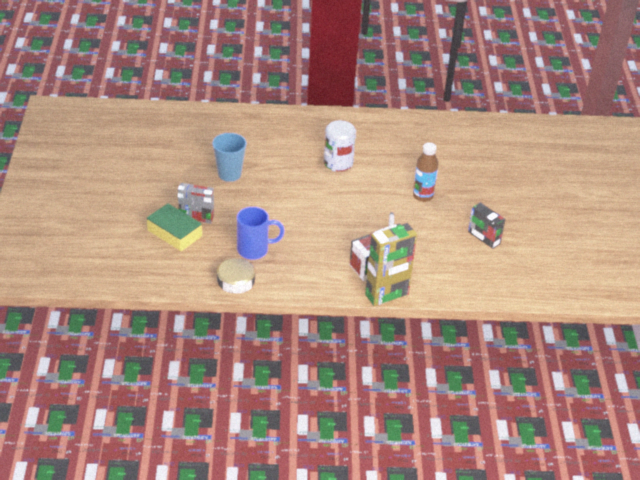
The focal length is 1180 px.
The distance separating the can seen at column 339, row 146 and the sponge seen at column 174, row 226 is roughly 1.5 feet.
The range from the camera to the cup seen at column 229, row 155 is 9.3 feet.
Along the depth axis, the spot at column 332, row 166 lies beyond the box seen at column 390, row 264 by 1.3 feet.
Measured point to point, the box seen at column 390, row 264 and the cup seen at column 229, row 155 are 1.8 feet apart.
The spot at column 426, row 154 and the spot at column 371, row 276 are 1.3 feet apart.
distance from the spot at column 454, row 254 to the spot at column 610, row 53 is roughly 4.7 feet
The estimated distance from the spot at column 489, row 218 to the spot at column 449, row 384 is 2.8 feet.
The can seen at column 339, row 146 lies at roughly 9.5 feet from the camera.
